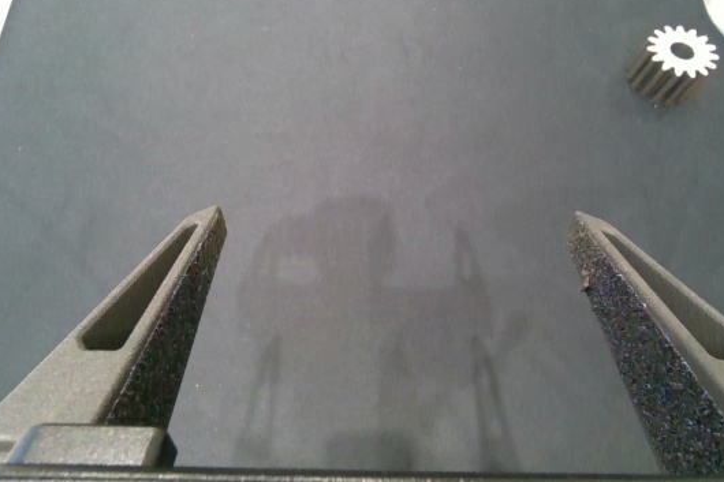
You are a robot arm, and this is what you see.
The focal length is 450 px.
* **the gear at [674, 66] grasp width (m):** 0.039
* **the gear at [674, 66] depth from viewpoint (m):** 0.268
